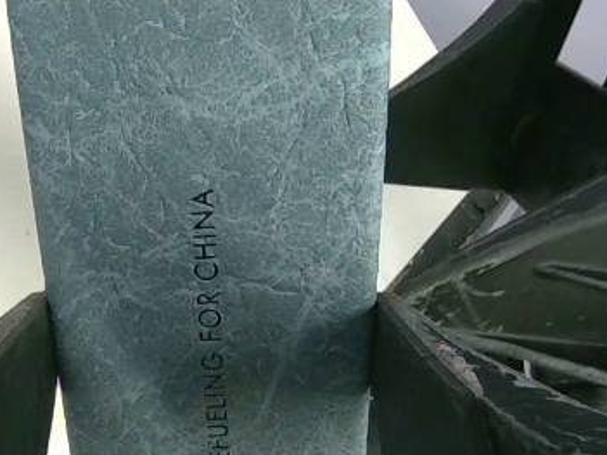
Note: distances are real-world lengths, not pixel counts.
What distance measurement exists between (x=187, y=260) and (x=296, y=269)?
0.81 inches

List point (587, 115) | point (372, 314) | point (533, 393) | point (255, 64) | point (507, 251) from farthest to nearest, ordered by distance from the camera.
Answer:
point (587, 115)
point (507, 251)
point (372, 314)
point (255, 64)
point (533, 393)

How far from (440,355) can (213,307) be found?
4.4cm

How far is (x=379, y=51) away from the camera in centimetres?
11.7

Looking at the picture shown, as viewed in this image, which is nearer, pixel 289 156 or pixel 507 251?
pixel 289 156

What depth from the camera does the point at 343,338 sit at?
5.33 inches

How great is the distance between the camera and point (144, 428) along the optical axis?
0.446ft

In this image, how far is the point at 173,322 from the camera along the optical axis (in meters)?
0.129

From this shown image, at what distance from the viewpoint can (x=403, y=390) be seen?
11.6 cm

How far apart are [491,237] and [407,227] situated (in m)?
0.405

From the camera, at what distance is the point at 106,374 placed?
5.14 inches

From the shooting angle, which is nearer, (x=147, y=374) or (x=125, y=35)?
(x=125, y=35)

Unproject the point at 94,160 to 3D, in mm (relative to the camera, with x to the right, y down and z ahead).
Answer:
(-37, -12, 116)

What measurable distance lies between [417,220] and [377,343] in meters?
0.452

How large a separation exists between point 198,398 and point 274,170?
1.95 inches

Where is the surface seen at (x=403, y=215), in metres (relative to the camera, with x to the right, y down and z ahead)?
(0.080, -0.010, 0.566)

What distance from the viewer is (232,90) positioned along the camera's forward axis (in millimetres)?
115

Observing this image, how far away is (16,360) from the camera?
0.104 m

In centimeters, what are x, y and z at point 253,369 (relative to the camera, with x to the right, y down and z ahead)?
(-1.0, 2.8, 13.5)

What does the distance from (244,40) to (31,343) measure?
0.210 ft

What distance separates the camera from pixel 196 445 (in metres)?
0.139

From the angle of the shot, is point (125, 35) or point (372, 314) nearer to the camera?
point (125, 35)

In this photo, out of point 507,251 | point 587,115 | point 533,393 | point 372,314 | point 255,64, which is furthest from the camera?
point 587,115
